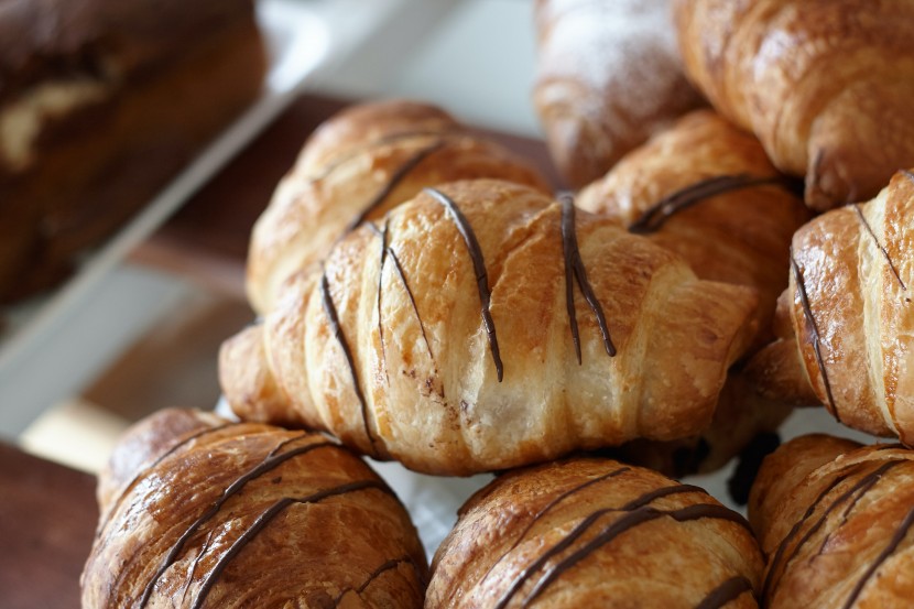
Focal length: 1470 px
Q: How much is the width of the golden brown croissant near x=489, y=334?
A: 6.9 centimeters
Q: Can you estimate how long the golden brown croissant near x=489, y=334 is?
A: 12.5 centimeters
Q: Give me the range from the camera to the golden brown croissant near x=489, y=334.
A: 34.3 centimeters
